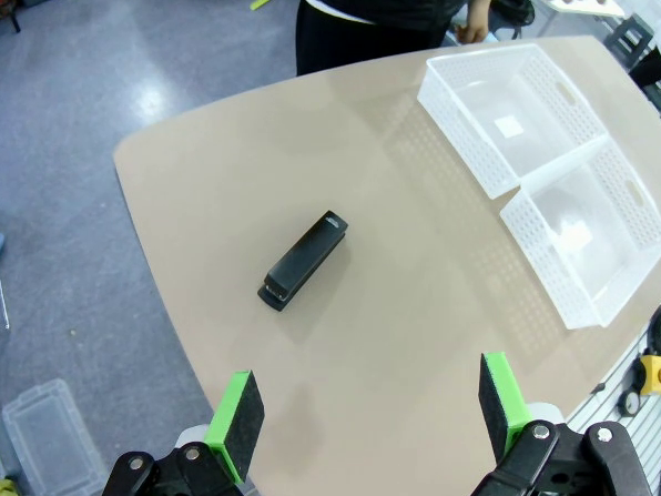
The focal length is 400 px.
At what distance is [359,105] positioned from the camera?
55.2cm

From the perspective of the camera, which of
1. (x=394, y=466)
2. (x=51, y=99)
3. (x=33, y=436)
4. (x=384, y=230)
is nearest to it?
(x=394, y=466)

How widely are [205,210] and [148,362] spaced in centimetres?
96.1

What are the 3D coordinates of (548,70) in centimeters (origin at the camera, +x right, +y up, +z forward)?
(39.5, 32.4, 60.7)

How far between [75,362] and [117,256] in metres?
0.404

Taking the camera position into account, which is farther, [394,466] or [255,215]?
[255,215]

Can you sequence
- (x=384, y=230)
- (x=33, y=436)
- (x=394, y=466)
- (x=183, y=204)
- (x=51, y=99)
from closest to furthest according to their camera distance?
(x=394, y=466)
(x=183, y=204)
(x=384, y=230)
(x=33, y=436)
(x=51, y=99)

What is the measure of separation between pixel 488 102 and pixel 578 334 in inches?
15.54

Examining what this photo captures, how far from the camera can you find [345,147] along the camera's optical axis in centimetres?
52.0

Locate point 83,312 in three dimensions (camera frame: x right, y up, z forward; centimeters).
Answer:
(-85.8, -21.8, 120.4)

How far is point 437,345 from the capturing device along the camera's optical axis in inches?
17.47

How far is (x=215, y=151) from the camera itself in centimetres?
48.2

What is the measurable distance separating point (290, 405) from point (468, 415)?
206mm

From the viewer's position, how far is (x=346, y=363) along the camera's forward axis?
0.418 metres

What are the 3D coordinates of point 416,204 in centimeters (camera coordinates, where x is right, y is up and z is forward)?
(11.0, 5.6, 50.8)

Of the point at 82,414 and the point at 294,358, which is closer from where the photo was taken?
the point at 294,358

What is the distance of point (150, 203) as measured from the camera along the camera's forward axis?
44.1 cm

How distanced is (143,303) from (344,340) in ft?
3.480

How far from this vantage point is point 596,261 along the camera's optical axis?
0.539m

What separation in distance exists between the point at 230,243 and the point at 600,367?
53.8 centimetres

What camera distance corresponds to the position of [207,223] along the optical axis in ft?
1.462

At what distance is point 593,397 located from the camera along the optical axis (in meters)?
0.597

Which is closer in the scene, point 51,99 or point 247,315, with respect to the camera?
point 247,315
